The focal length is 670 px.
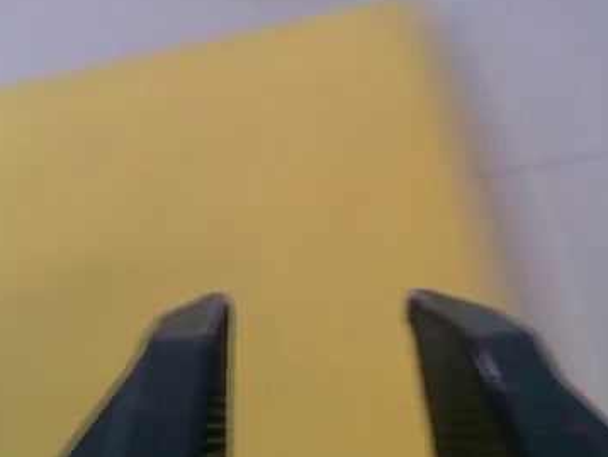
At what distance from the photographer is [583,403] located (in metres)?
0.067

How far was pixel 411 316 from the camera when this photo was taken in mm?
101

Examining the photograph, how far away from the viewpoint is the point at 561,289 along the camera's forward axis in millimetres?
227

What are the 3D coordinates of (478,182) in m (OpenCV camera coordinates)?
(0.069, -0.018, 0.271)

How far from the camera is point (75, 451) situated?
62mm

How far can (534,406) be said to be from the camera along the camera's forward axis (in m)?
0.066

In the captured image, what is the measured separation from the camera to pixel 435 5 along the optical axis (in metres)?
0.388

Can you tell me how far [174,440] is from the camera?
0.201ft

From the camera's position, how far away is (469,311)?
8.5cm

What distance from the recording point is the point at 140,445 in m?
0.061
